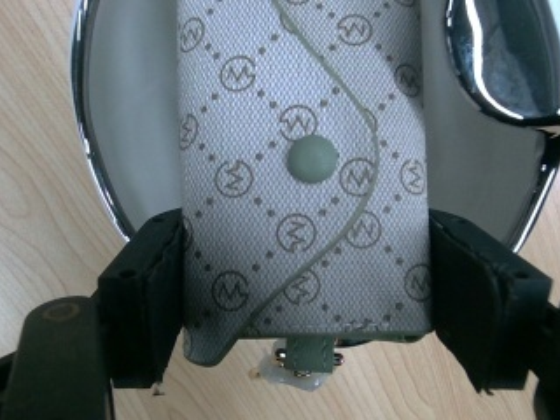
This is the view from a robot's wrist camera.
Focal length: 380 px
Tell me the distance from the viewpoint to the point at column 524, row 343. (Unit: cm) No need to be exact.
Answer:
Approx. 7cm
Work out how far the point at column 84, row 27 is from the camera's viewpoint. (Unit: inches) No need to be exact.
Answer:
Approx. 3in
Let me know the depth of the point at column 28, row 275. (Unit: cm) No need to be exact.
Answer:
Approx. 17cm
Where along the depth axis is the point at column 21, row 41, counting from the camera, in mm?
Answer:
Approx. 151mm
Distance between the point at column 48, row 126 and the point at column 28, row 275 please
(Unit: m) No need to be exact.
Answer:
Approx. 0.07m
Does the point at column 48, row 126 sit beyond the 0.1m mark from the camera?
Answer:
Yes
